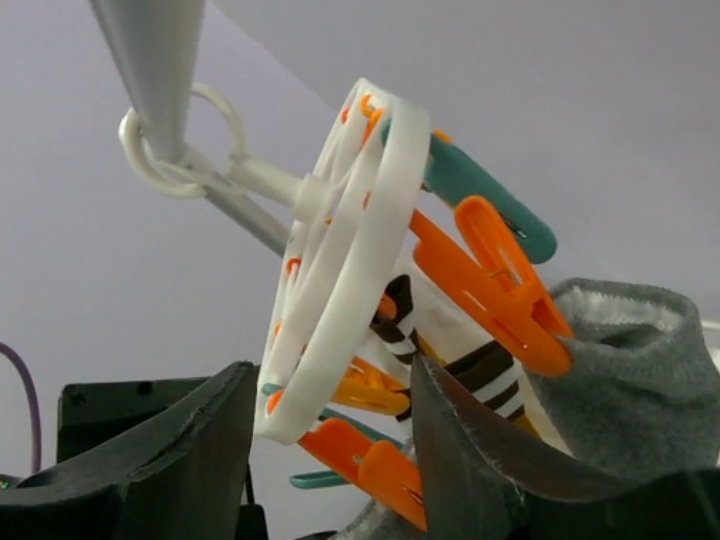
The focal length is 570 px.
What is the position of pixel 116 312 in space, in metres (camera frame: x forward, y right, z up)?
(0.657, -0.287, -0.050)

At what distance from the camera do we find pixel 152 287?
668 mm

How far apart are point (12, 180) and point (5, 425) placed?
0.901 feet

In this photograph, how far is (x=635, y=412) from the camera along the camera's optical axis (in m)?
0.166

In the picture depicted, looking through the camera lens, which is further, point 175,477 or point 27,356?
point 27,356

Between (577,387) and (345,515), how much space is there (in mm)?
680

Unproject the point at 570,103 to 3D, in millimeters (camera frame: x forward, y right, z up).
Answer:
(458, 169, 133)

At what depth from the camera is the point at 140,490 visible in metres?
0.067

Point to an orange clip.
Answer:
(500, 286)

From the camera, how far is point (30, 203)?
620 mm

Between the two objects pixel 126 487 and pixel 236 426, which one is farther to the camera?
pixel 236 426

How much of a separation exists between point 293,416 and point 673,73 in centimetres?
35.7

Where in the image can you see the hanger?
[347, 257]

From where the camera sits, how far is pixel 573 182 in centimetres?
54.9

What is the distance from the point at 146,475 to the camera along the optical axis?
0.241ft

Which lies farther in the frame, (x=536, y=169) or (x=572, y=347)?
(x=536, y=169)

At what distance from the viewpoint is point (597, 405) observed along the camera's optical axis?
16.6cm

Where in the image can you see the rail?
(153, 22)

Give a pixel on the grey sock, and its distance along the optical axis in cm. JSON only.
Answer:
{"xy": [636, 379], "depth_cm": 16.2}

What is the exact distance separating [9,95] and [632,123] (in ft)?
2.028

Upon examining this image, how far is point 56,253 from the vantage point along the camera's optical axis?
2.069 ft
